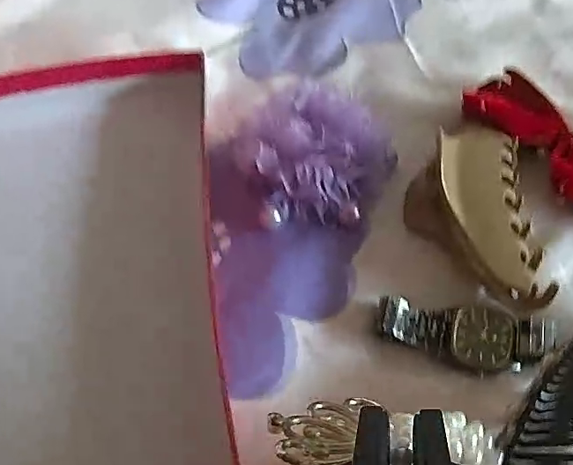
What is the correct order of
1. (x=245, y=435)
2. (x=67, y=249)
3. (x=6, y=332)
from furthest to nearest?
(x=67, y=249)
(x=6, y=332)
(x=245, y=435)

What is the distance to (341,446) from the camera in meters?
0.131

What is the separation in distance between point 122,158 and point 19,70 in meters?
0.124

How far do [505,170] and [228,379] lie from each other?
16.0 centimetres

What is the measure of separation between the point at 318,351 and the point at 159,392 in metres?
0.066

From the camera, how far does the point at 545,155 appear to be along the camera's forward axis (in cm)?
27.5

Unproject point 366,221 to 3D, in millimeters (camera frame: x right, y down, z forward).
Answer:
(37, -5, 253)

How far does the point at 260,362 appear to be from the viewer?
21.3 centimetres

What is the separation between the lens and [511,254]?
0.214 metres

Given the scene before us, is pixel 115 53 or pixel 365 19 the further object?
pixel 365 19

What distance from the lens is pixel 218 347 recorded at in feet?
0.660

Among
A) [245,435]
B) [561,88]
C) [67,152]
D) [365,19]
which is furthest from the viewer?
[365,19]

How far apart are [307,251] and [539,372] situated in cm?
11.4

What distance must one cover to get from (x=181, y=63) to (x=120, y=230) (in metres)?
0.112

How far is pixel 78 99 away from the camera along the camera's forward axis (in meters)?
0.305

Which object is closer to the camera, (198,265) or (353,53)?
(198,265)

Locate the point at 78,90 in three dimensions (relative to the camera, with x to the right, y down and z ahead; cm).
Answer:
(-12.6, -8.5, 30.3)

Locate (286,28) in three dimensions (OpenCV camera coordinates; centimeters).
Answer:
(-0.4, -14.3, 36.5)

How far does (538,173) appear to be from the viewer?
0.893 feet

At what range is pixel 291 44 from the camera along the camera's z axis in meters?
0.358

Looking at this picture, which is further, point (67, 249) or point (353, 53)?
point (353, 53)

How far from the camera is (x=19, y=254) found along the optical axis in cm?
24.0

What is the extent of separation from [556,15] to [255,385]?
0.358 metres
